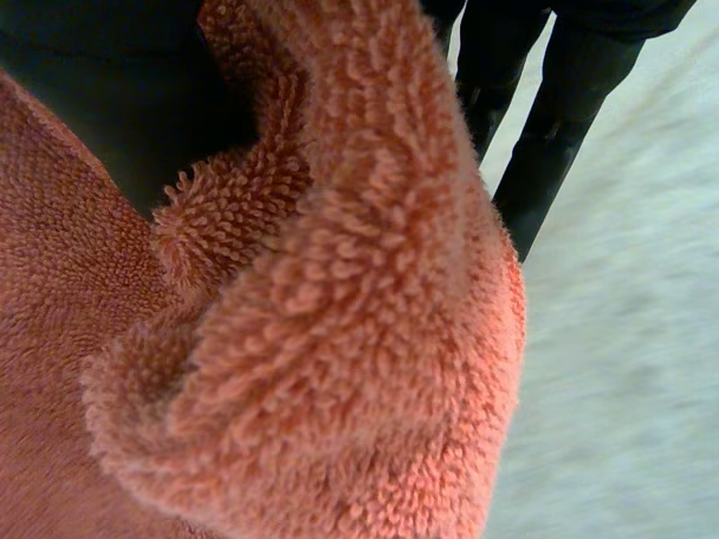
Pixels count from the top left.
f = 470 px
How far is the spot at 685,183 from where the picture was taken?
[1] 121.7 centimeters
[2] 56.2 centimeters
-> [2]
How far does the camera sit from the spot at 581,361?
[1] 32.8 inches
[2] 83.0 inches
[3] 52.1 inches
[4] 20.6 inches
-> [4]
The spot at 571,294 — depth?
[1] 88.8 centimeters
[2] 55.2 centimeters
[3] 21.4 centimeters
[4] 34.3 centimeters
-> [2]
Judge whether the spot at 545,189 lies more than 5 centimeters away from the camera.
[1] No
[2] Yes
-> [2]
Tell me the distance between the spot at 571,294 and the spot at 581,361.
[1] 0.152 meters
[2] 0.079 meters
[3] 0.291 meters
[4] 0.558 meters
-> [2]
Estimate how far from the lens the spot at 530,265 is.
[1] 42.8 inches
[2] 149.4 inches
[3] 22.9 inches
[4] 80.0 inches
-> [3]
